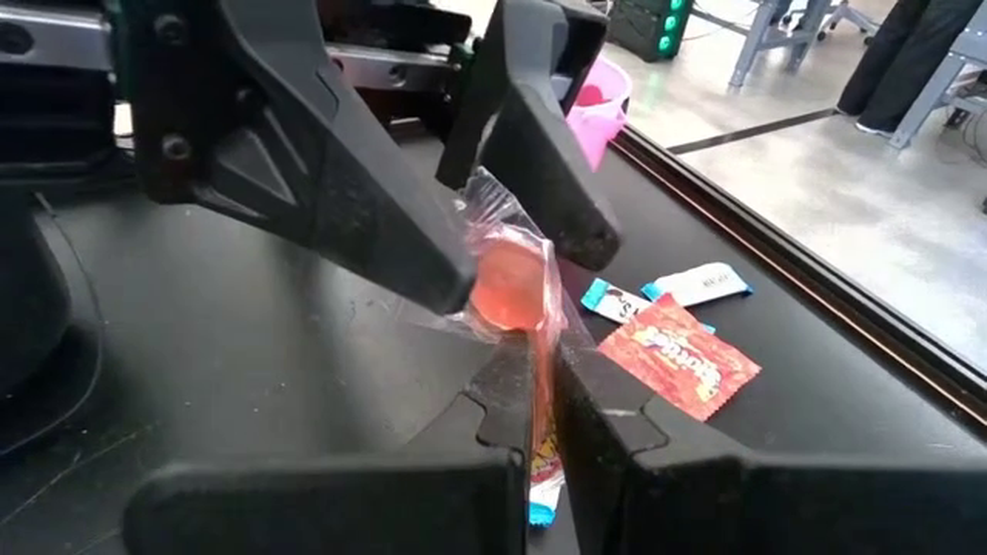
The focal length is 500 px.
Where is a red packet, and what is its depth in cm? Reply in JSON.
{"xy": [687, 364], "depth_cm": 34.1}
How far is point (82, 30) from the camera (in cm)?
9.5
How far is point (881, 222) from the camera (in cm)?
206.7
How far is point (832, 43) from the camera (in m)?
3.70
